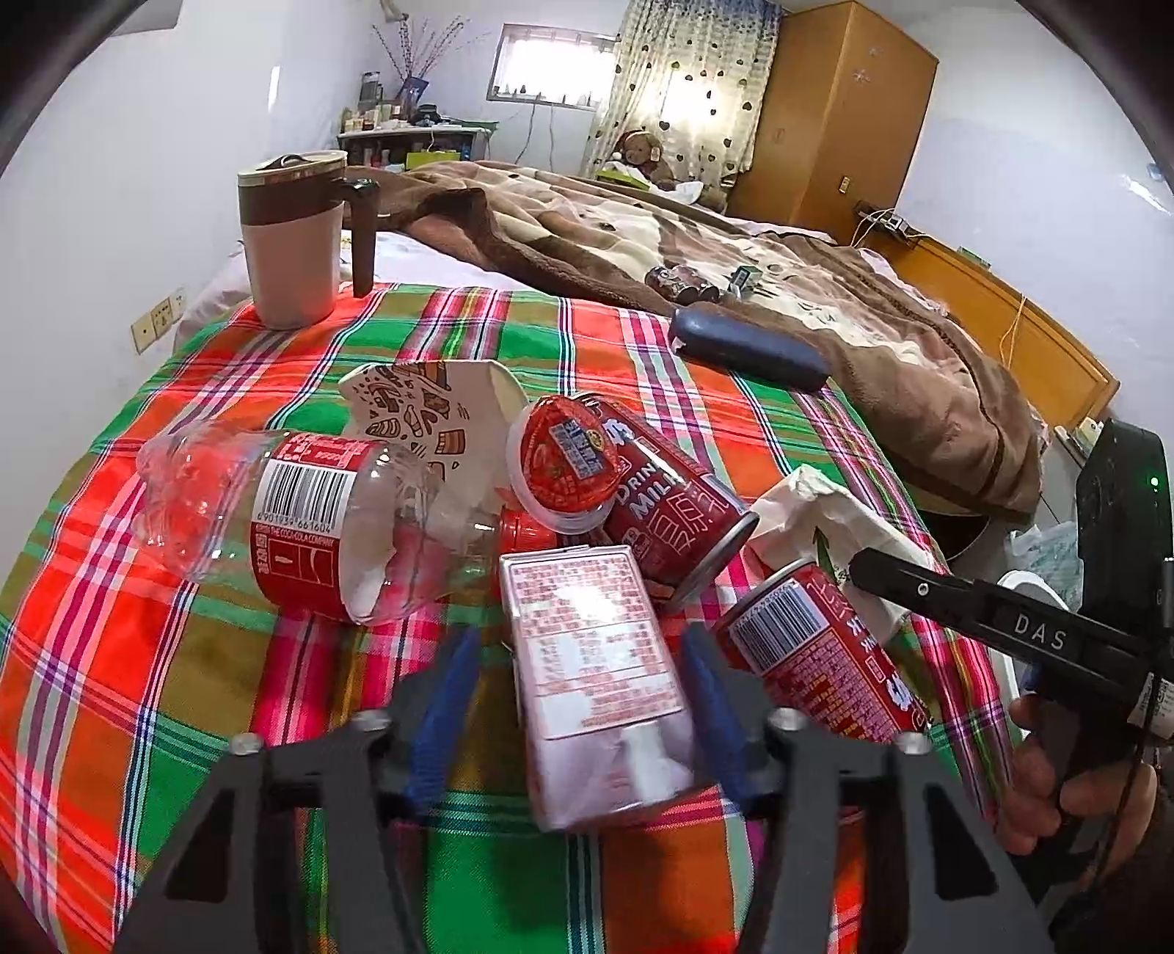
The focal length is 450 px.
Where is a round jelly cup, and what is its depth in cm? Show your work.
Pixel: (564, 462)
Edge pixels: (528, 407), (597, 524)
Size in pixels = √((597 - 528)² + (524 - 407)²) = 136 px
True size ≈ 4.4 cm
Depth = focal length · true size / size in pixels = 450 · 4.4 / 136 = 14.6 cm
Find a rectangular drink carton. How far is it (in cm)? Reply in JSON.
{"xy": [599, 682], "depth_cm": 9.5}
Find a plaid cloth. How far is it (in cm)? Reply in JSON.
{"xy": [220, 676], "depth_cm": 11.4}
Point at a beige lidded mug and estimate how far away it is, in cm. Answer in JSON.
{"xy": [298, 235], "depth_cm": 22.2}
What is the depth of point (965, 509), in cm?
74.8
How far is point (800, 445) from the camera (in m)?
0.28
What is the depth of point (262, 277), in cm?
23.7
